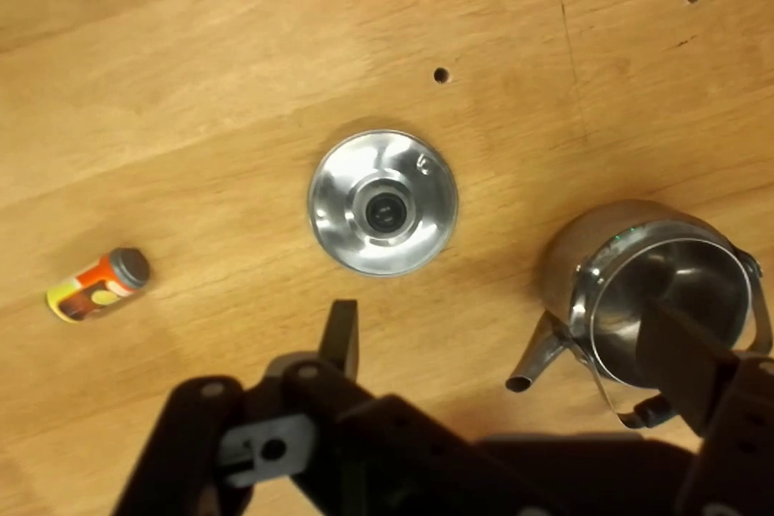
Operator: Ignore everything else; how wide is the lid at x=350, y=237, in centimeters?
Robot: 9.5 cm
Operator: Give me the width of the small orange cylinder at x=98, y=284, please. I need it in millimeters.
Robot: 26 mm
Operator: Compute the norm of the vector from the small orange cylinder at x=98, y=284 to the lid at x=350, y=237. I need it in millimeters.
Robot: 153 mm
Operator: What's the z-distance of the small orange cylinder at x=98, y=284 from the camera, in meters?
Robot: 0.316 m
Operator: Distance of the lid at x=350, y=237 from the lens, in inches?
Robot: 13.1 in
